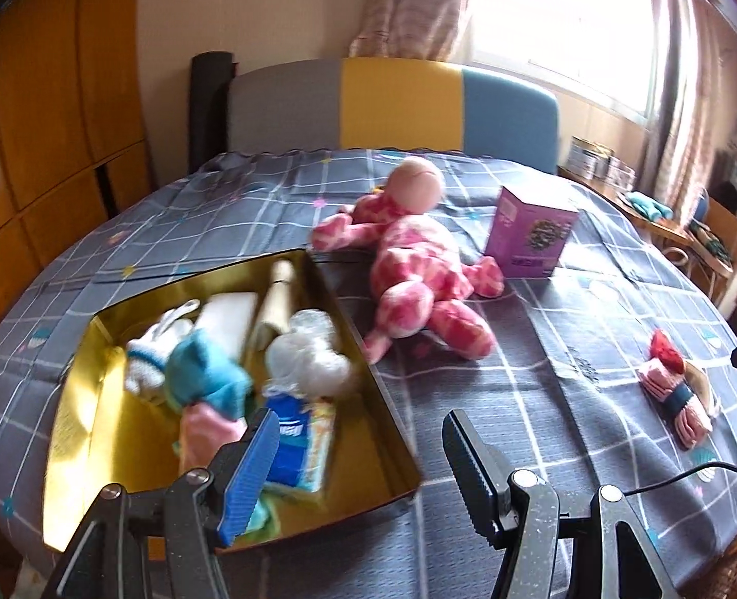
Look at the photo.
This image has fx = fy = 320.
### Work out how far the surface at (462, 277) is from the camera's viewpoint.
About 29.0 centimetres.

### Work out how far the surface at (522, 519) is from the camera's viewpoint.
About 5.5 centimetres.

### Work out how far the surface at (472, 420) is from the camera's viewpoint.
About 23.1 centimetres.

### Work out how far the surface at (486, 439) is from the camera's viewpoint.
About 21.7 centimetres.

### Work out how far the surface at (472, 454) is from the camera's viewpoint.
About 8.4 centimetres.

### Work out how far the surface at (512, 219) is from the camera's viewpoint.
About 36.1 centimetres.

